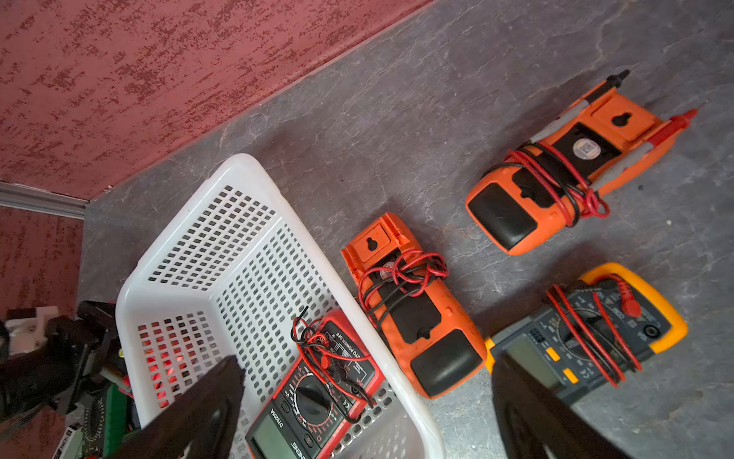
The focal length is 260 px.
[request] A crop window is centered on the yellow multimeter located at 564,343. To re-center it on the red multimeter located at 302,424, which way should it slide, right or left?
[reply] left
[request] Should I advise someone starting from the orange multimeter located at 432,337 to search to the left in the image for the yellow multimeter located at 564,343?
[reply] no
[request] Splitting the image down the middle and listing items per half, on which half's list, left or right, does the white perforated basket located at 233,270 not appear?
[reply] right
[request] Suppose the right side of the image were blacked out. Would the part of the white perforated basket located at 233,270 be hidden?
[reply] no
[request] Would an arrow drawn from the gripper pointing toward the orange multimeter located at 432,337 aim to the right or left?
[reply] right
